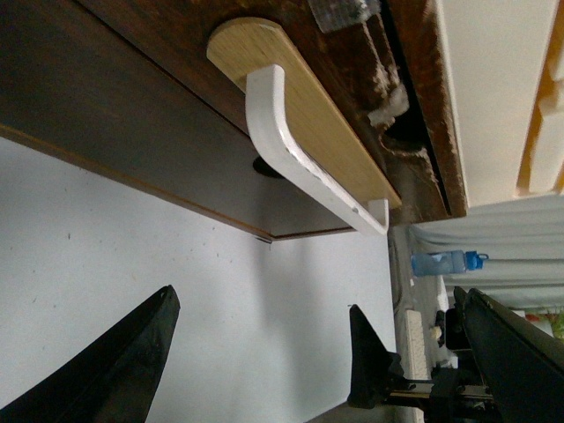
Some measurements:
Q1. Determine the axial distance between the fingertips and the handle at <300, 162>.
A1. That'd be 0.049 metres.

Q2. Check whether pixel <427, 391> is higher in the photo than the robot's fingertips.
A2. No.

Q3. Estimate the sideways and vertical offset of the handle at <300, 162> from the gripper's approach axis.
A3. Move the gripper 0.002 metres to the left and 0.020 metres up.

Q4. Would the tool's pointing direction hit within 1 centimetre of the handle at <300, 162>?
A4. no

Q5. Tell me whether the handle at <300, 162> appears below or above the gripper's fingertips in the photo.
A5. The handle at <300, 162> appears above the gripper's fingertips in the photo.

